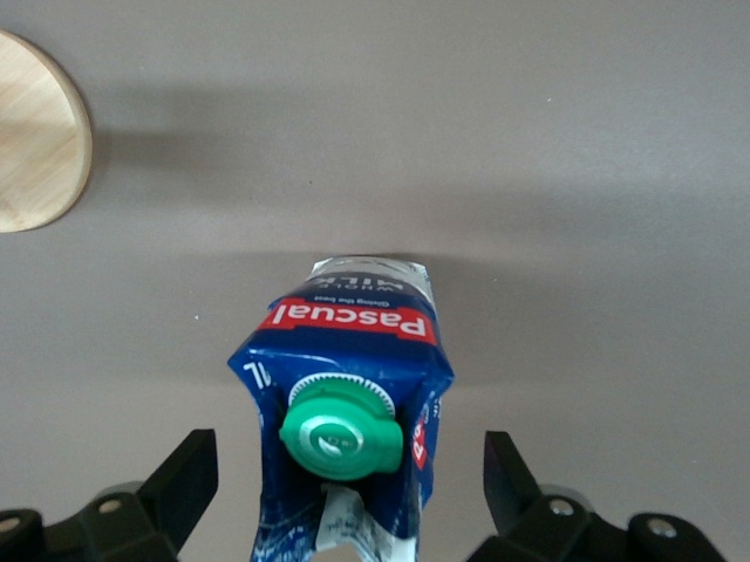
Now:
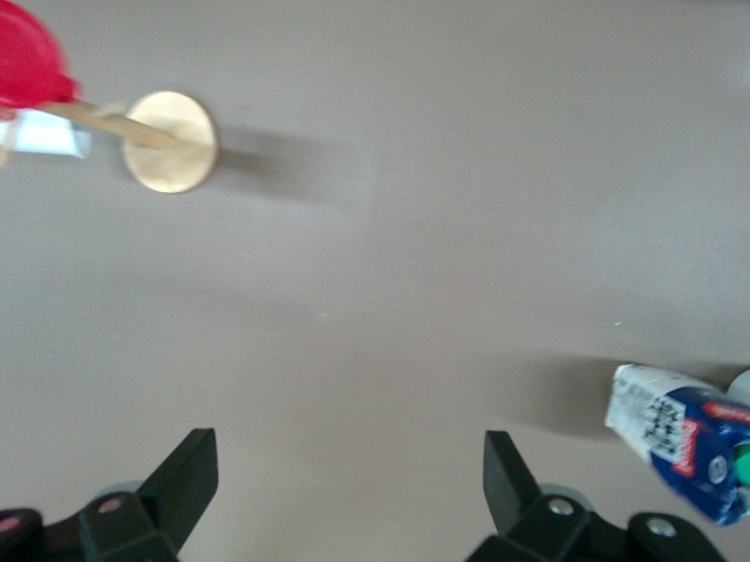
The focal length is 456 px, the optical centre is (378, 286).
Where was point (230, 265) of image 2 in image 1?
[168, 338]
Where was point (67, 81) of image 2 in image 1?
out of view
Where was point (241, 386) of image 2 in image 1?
[235, 523]
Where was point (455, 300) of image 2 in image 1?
[568, 328]
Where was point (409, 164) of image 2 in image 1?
[464, 108]
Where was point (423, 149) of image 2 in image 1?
[487, 76]
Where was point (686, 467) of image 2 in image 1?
out of view
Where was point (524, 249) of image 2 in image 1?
[674, 228]
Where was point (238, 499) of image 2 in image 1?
out of view
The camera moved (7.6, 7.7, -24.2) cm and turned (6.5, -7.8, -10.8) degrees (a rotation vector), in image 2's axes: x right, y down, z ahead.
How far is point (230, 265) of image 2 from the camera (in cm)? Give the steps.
Match in image 1: (168, 338)
Lens distortion: small
With the camera's turn undone = (168, 338) rotated by (-6.5, 7.8, 10.8) degrees = (226, 353)
Parallax in y = 353 - 265 = 88 px
Pixels from centre = 353 - 286 = 67 px
Depth = (focal length * move down - pixels from centre * move ahead) / parallax = (456 * 7.7 - 67 * (-24.2)) / 88 = (3511.2 - (-1621.4)) / 88 = 5132.6 / 88 = 58.3 cm
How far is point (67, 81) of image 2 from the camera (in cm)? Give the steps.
Match in image 1: out of view, so can't triangulate
Depth ~ 32.0 cm
